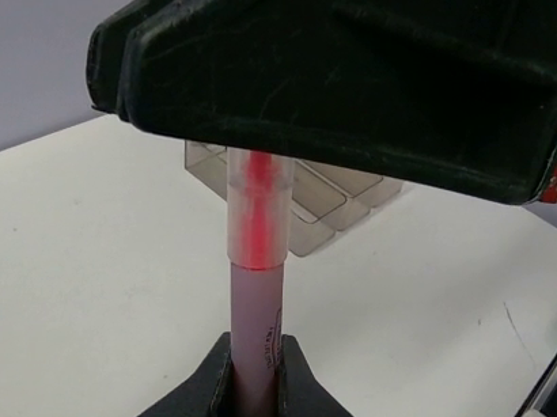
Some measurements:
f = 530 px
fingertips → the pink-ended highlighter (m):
0.066
